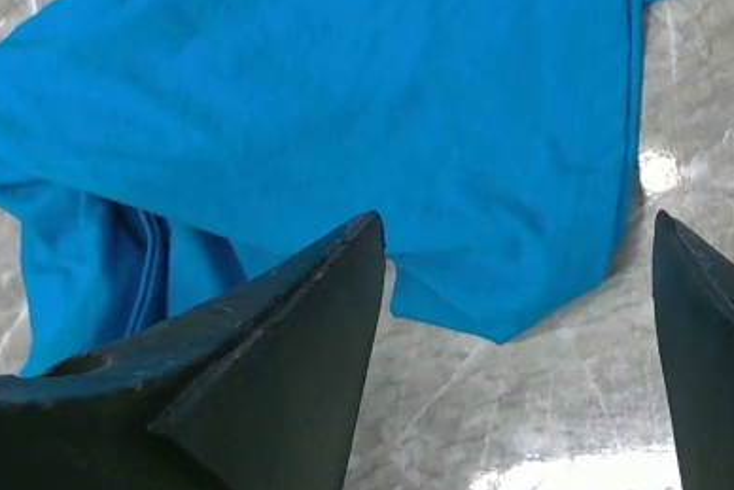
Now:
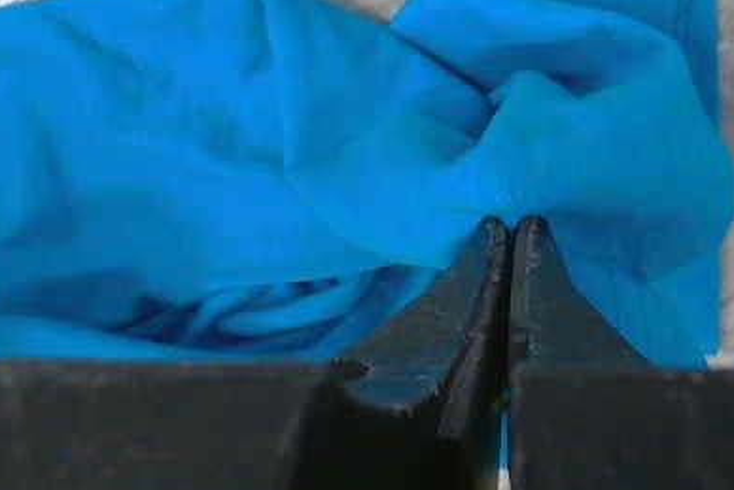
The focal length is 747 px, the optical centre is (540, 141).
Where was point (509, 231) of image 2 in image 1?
moved
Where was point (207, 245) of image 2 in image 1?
hidden
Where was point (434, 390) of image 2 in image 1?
on the gripper
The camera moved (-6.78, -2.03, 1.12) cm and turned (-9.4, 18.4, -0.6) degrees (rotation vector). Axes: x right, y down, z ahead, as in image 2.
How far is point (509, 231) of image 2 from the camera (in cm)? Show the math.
In image 1: it moved, so can't triangulate
Depth by eye ≈ 14.2 cm
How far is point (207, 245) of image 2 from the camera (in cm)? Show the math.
In image 1: hidden, so can't triangulate
Depth by eye ≈ 25.7 cm
